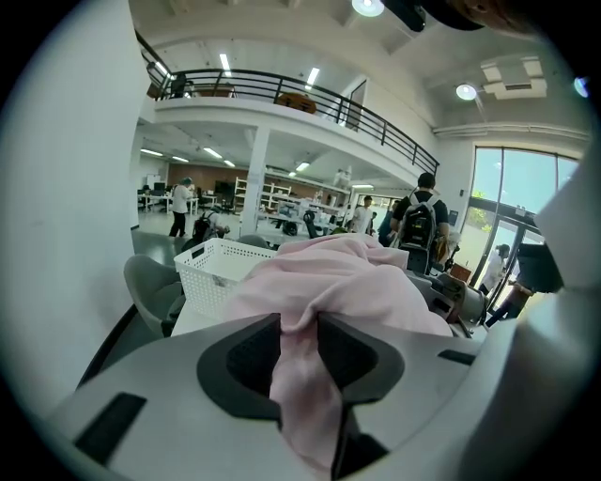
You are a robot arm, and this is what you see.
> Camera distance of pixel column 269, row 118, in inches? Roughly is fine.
87 in.
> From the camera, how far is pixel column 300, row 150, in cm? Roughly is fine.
377 cm.
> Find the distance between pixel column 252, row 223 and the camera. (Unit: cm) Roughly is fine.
286 cm.
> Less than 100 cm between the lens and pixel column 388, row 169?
Nope.
